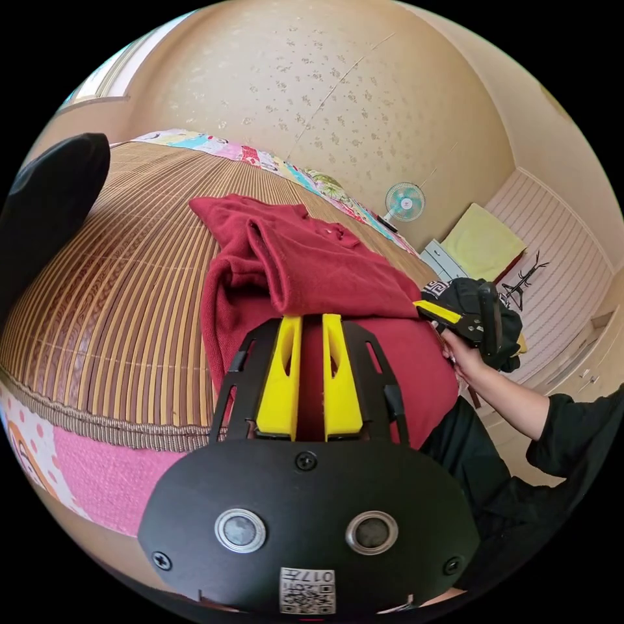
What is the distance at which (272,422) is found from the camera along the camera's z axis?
63mm

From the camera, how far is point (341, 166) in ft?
4.58

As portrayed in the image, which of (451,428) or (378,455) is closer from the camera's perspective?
(378,455)

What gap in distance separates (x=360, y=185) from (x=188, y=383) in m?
2.15

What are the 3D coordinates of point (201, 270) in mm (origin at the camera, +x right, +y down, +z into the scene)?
(-125, -53, 175)

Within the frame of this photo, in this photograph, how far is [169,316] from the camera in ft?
0.42

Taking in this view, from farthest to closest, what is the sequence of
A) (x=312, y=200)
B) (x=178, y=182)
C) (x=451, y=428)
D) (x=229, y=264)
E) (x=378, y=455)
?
(x=312, y=200) → (x=451, y=428) → (x=178, y=182) → (x=229, y=264) → (x=378, y=455)

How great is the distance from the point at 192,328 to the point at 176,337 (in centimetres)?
1.6

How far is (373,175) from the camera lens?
151.5cm

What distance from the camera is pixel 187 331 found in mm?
129

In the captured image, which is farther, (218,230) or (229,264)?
(218,230)

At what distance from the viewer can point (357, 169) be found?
4.750ft

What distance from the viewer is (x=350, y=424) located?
63 mm

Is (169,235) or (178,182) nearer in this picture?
(169,235)

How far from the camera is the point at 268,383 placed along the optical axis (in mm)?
77

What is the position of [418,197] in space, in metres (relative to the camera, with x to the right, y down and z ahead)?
(1.041, -1.214, 1.430)

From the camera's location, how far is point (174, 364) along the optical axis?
10.7 centimetres

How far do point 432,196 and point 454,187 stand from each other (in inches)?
17.30

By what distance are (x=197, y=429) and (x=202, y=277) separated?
14.7 centimetres

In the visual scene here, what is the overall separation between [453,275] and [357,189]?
1661mm

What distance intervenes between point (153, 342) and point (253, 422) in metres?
0.11

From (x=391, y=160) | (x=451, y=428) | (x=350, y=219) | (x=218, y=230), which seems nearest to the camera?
(x=218, y=230)

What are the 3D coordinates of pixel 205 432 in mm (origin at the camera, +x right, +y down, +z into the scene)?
(-71, 73, 92)
